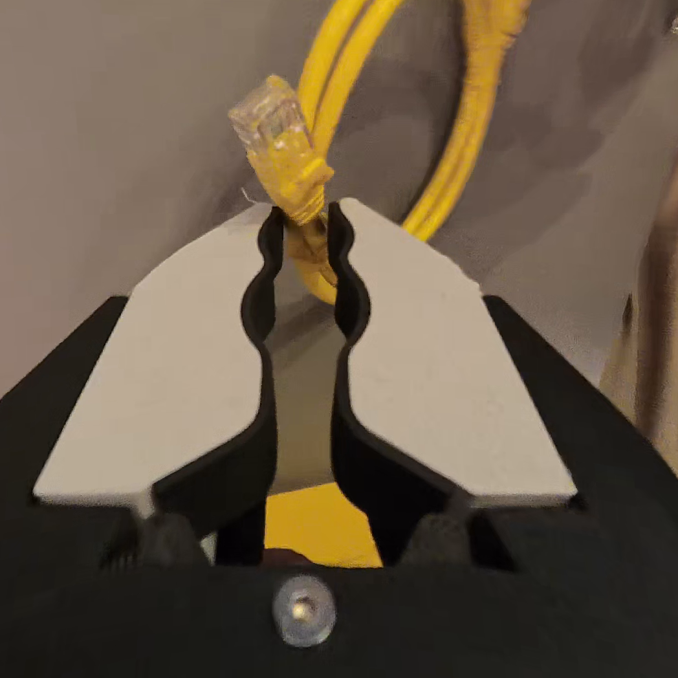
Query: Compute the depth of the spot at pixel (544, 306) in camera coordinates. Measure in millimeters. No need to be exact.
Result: 290 mm
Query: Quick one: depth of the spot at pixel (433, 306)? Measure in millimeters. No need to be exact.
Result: 93 mm
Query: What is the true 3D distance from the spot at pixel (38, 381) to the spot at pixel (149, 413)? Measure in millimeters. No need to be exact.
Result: 19 mm
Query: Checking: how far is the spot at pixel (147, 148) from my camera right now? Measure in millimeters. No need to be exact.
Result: 159 mm
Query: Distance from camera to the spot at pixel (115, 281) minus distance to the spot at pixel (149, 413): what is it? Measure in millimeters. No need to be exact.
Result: 100 mm
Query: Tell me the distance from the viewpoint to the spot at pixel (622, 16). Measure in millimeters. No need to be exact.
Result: 230 mm
